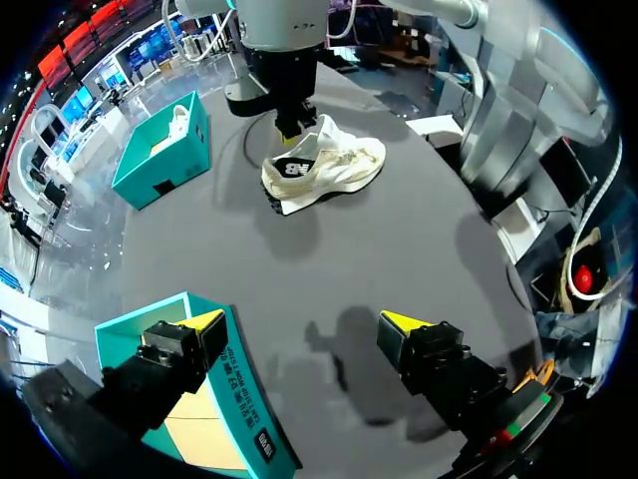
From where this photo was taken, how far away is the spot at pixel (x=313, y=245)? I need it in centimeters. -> 41 cm
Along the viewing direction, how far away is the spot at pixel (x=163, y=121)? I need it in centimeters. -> 59 cm
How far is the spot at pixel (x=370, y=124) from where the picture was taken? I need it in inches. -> 22 in
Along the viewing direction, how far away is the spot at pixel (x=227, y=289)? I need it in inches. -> 15 in
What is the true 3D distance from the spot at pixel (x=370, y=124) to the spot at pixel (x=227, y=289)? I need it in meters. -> 0.58 m
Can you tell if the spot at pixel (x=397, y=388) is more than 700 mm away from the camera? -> No
